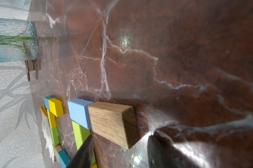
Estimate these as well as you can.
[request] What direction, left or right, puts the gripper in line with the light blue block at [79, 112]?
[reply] Left
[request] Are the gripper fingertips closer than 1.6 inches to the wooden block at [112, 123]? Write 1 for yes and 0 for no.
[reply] 1
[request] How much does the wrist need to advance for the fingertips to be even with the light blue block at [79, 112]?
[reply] 5.8 centimetres
